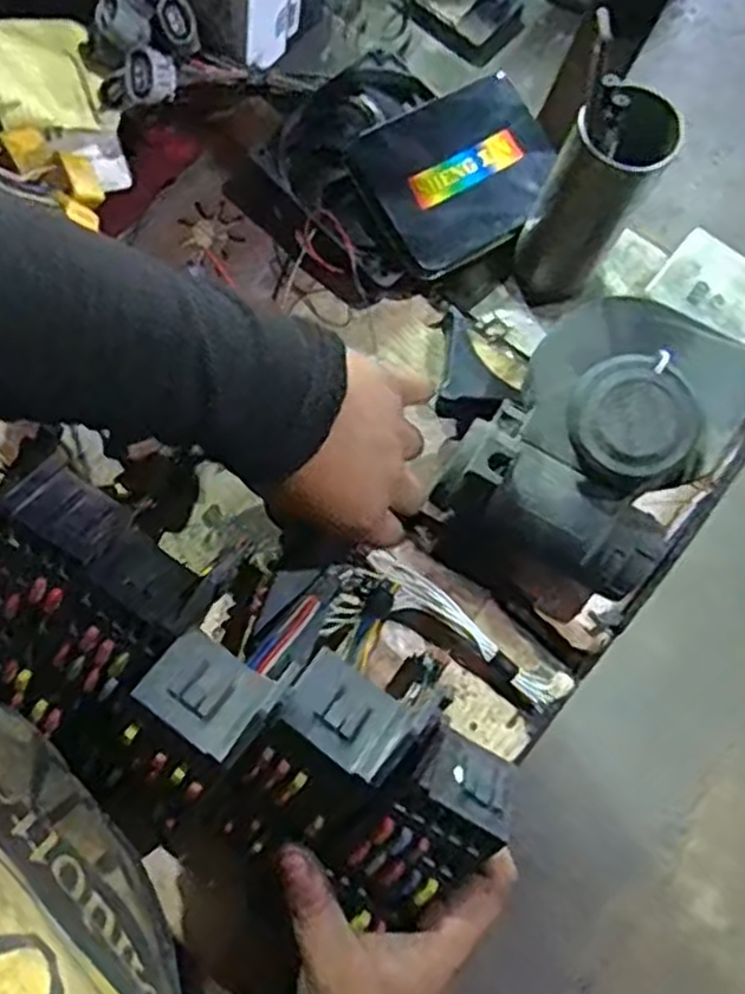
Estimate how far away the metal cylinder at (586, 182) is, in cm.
44.9
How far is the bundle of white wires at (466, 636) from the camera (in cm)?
45.0
